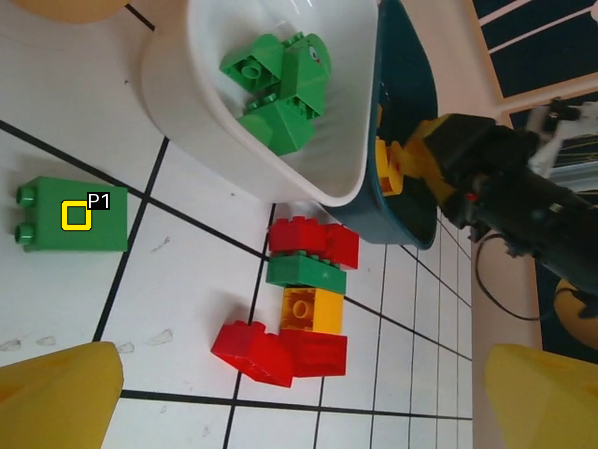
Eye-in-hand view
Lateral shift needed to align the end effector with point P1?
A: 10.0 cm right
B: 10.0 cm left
B
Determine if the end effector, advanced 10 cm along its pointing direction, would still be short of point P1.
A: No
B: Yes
A
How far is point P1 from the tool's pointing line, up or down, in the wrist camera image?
0.5 cm up
